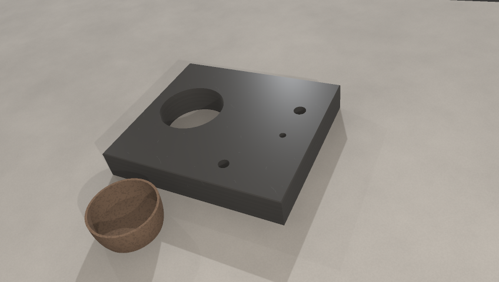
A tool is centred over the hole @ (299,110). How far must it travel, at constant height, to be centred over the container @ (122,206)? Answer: 117 millimetres.
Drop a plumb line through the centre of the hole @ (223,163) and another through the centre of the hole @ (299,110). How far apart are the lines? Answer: 61 millimetres.
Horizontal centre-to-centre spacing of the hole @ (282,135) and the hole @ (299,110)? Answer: 24 millimetres.
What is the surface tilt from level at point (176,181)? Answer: 90 deg.
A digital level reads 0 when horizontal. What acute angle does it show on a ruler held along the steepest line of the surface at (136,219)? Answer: 0 deg.
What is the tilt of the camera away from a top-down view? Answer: 48 deg.
